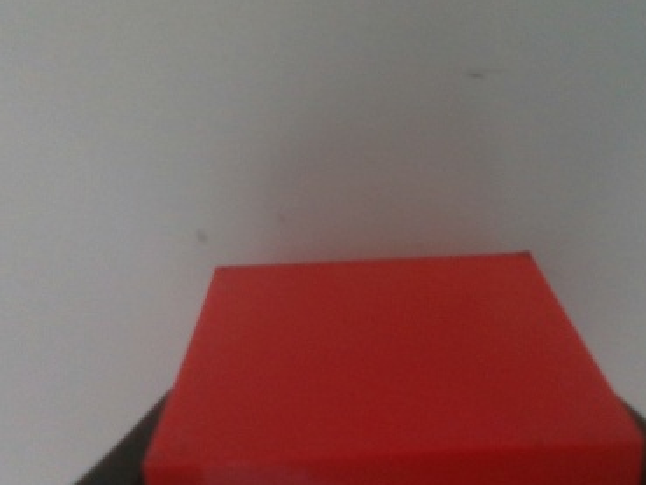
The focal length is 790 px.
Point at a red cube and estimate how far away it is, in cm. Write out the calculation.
Location: (396, 426)
Edge pixels: (165, 408), (624, 408)
Apparent size = 624 - 165 = 459 px
True size ~ 5.3 cm
Depth = focal length * true size / apparent size = 790 * 5.3 / 459 = 9.1 cm
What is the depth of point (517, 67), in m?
0.132
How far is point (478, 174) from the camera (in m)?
0.137
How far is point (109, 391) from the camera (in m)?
0.144
